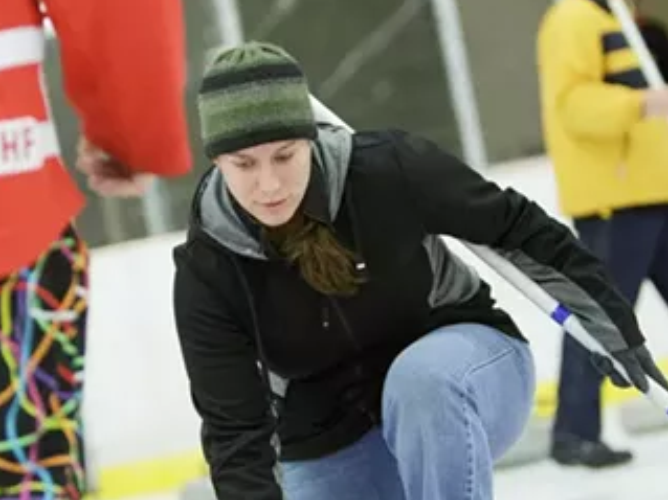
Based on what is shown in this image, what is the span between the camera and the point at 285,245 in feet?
15.2

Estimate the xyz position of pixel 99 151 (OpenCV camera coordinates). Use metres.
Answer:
(-0.18, -0.08, 2.99)

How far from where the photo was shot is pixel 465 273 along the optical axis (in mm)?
5170

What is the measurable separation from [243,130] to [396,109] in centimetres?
1563

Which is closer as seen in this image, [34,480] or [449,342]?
[34,480]

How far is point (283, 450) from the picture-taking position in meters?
5.27

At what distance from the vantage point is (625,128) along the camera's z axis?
9519mm

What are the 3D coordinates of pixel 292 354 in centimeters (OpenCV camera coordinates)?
(-5, 13, 496)

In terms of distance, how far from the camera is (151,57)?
2.83 meters

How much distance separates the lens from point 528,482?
403 inches

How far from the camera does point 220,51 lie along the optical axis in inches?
181

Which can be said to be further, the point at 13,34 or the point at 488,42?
the point at 488,42

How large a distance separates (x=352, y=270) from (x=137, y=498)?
32.5 feet

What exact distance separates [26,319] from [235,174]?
1830 mm

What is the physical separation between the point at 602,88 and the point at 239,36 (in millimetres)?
6652

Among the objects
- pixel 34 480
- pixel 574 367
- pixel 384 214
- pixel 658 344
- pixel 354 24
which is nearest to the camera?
pixel 34 480

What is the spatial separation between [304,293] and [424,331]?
278mm

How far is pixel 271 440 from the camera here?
4.71 meters

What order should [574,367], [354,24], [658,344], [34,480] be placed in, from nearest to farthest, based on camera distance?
1. [34,480]
2. [574,367]
3. [658,344]
4. [354,24]

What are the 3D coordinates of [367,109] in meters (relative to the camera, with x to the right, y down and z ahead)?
(0.18, -0.74, 20.49)

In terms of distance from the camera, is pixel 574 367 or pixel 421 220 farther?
pixel 574 367

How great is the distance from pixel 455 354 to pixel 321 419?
428 millimetres

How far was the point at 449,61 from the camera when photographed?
16.4 metres
